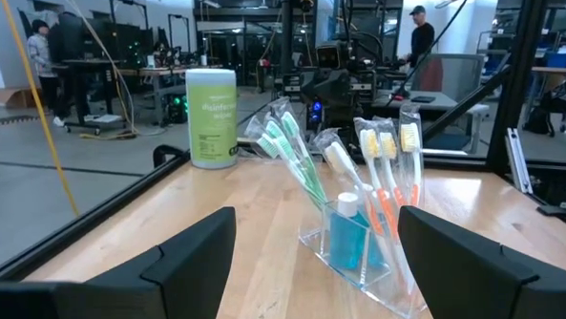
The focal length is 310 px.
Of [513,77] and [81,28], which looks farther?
[81,28]

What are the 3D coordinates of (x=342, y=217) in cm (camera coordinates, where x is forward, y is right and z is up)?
(35.0, 6.7, -6.6)

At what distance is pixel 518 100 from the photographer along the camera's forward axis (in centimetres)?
65.9

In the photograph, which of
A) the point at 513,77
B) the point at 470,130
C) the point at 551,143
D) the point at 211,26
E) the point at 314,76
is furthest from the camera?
the point at 211,26

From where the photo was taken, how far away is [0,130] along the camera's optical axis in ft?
13.87

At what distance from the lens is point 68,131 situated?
4.26m

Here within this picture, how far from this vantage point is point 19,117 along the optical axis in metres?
4.62

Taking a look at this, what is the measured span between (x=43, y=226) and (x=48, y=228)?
5.5 centimetres

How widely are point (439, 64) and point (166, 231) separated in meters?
2.50

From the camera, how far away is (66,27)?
387.6 centimetres

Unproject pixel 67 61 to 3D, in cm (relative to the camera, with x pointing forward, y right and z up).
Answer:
(392.8, -273.7, 124.1)

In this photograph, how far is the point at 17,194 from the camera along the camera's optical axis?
2.48 metres

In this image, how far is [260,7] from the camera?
16.659ft

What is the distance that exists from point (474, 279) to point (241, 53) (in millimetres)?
5435

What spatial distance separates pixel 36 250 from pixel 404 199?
0.43 metres

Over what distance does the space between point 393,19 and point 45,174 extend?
4.85 m

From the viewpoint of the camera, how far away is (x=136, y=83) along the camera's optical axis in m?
4.73

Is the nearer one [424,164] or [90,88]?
[424,164]

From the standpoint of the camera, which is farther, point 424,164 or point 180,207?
point 424,164

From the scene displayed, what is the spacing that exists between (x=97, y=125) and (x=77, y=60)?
33.70 inches

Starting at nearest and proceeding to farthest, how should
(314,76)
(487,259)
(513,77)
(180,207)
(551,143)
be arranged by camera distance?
(487,259)
(180,207)
(314,76)
(513,77)
(551,143)

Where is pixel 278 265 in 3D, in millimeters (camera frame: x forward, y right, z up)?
(387, -6, -134)

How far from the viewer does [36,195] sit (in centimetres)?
246.9
